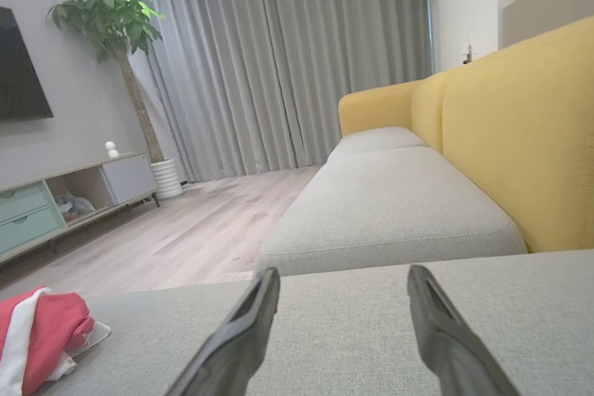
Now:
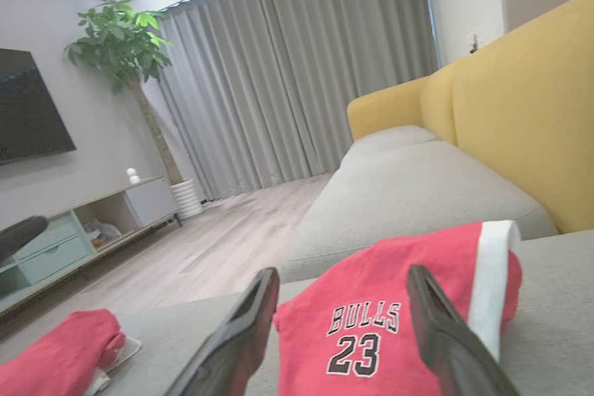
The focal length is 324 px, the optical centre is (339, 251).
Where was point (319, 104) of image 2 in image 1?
[310, 95]
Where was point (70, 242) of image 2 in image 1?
[40, 213]
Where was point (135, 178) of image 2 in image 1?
[113, 153]
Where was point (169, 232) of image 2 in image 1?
[145, 211]
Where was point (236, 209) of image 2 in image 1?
[217, 194]
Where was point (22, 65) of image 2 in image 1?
[1, 22]
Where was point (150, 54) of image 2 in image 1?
[140, 25]
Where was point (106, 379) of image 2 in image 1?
[72, 364]
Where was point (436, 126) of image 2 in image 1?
[424, 131]
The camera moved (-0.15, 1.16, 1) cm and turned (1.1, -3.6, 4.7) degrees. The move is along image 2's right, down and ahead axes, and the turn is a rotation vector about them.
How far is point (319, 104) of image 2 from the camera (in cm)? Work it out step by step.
In image 1: (310, 95)
Lens distortion: small
Corrected for the turn = (310, 95) rotated by (-1.1, 3.6, -4.7) degrees = (318, 105)
Disparity in x = 318 - 319 = -1 px, too small to triangulate
Depth by eye ~ 344.8 cm
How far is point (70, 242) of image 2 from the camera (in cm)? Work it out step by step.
In image 1: (40, 213)
Lens distortion: too large to triangulate
Depth by eye ~ 198.0 cm
